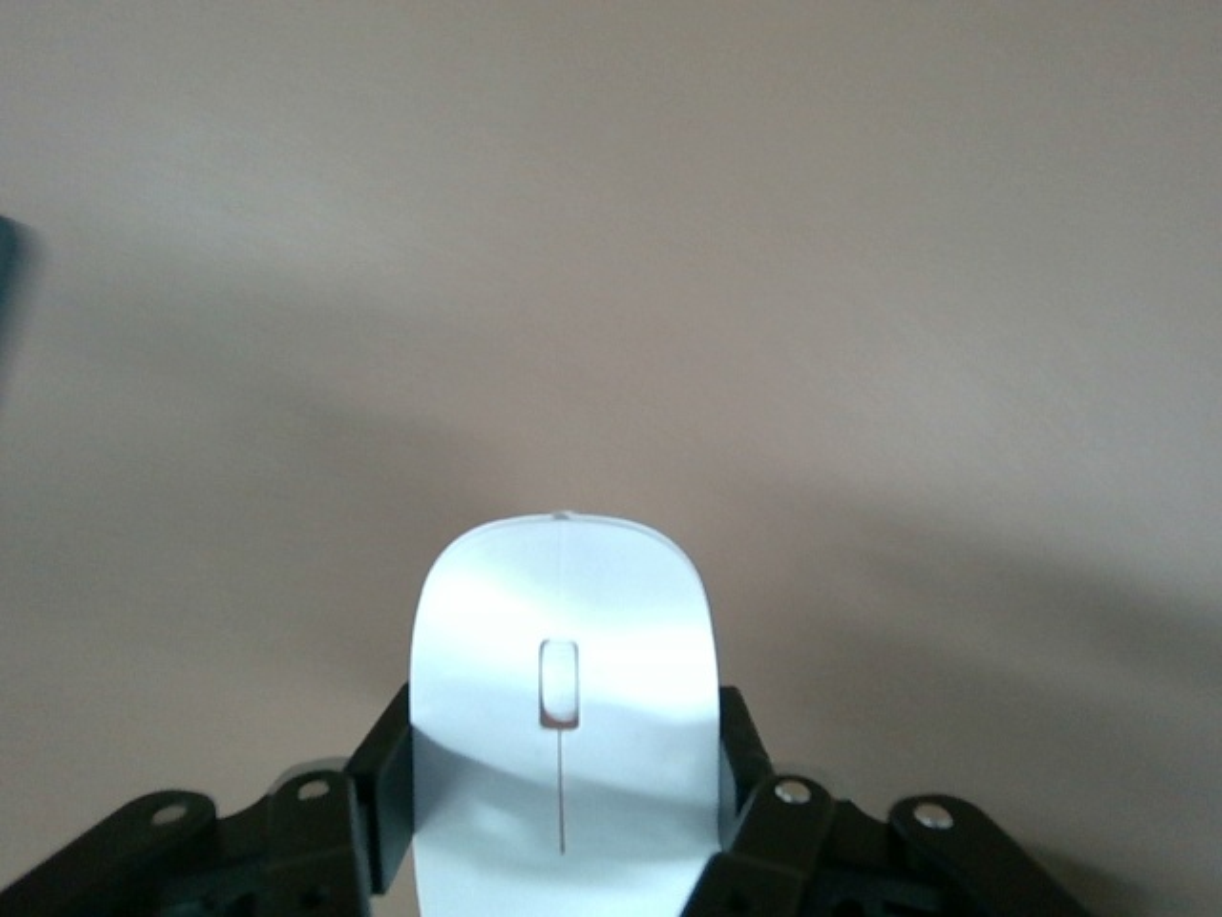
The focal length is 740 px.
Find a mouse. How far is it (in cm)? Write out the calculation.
Position in the image: (566, 717)
Endpoints: (411, 714), (718, 714)
Apparent size = 718 − 411 = 307 px
Real size ≈ 5.5 cm
Depth = focal length × real size ÷ apparent size = 740 × 5.5 ÷ 307 = 13.3 cm
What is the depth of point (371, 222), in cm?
28.2
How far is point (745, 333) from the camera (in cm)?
28.1
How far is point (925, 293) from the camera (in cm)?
27.6
